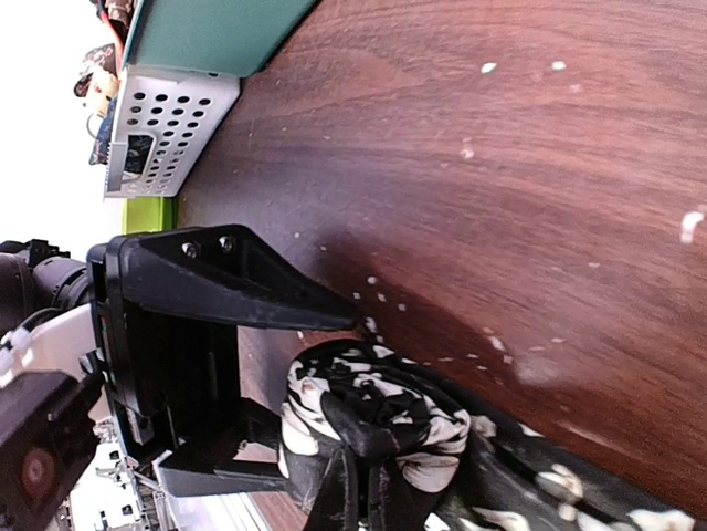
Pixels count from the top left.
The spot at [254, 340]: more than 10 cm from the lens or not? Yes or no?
yes
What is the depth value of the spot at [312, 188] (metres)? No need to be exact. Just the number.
0.16
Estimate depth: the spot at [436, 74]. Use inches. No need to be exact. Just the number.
4
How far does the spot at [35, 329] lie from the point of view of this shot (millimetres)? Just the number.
108
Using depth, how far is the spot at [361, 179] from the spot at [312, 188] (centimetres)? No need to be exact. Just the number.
3
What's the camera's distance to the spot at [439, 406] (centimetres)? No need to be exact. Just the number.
9
